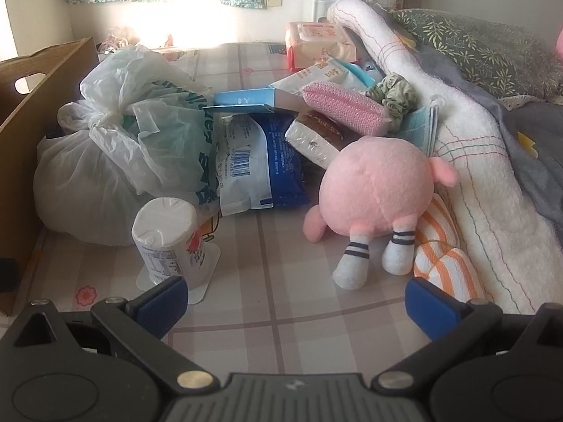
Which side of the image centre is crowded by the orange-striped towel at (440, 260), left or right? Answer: right
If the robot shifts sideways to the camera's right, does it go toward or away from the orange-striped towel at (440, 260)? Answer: toward
